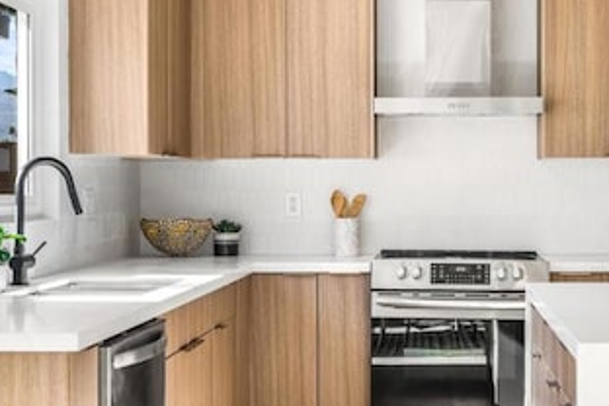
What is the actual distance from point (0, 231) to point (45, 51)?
0.99m

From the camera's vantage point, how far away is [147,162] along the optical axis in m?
5.09

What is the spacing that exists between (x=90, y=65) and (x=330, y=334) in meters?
1.49

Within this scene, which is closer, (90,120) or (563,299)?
(563,299)

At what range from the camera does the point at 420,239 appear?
16.2 feet

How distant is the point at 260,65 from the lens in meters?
4.71

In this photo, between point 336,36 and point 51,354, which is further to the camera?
point 336,36

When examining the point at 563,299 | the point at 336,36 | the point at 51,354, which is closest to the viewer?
the point at 51,354

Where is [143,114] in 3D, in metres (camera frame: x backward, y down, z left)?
(-4.10, -0.35, 0.62)

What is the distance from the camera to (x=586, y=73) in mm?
4508

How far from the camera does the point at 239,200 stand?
16.5ft

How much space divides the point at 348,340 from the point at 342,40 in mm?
1350

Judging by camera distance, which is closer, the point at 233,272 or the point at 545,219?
the point at 233,272

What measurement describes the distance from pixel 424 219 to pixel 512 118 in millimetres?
649

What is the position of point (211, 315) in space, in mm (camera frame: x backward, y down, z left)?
(-3790, 407, 332)

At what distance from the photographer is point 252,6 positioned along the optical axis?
15.4ft

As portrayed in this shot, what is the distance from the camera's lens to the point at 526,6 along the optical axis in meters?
4.82

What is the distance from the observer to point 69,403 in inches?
92.7

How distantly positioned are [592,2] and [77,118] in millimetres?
2273

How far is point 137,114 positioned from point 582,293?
1963mm

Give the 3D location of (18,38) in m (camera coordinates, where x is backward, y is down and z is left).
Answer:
(-3.85, -0.60, 1.03)

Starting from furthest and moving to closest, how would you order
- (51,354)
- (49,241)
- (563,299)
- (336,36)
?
1. (336,36)
2. (49,241)
3. (563,299)
4. (51,354)

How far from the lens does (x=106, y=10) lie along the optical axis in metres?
4.12
